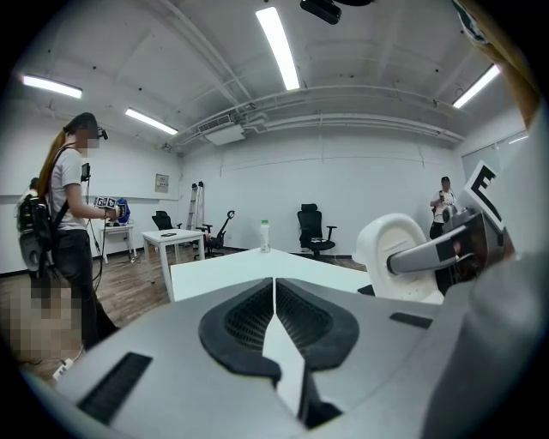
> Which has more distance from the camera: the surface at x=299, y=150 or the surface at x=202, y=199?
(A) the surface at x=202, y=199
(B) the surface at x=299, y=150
A
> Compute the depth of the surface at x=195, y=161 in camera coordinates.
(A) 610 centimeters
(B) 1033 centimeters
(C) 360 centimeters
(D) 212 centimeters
C
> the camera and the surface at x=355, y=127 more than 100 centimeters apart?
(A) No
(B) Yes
B
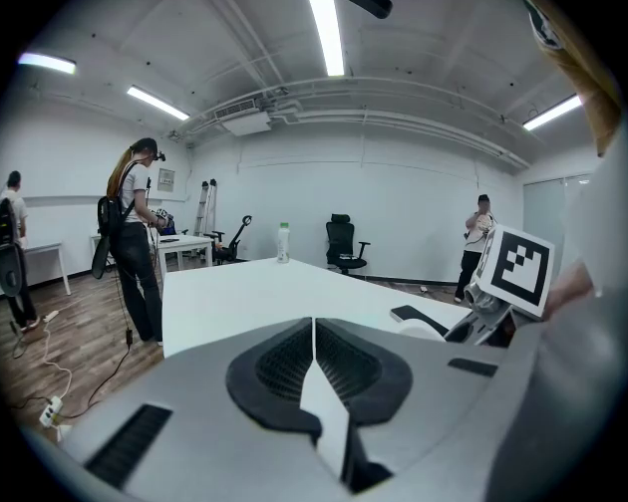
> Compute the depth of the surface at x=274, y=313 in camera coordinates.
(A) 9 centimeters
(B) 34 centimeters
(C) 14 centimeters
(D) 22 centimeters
B
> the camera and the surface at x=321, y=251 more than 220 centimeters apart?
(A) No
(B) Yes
B
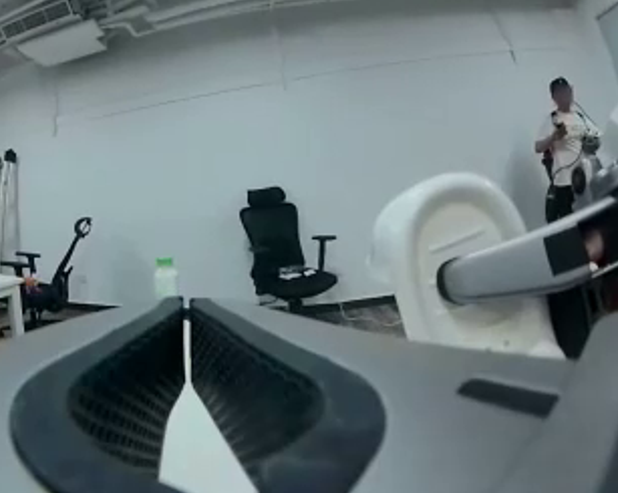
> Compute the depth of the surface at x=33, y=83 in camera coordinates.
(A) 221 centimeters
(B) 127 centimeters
A
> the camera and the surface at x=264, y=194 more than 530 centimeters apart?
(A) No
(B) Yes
A
